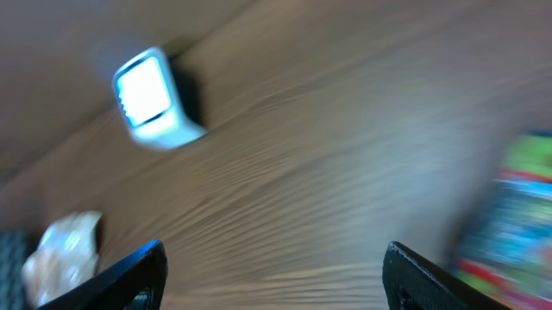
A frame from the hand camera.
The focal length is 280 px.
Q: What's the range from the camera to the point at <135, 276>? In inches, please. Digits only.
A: 2.9
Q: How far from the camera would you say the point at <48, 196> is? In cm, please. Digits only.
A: 66.3
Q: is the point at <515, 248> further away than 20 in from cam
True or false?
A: false
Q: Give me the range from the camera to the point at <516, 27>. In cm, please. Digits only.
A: 24.5
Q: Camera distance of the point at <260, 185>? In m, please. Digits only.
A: 0.361
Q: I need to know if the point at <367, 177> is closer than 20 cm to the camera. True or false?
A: false
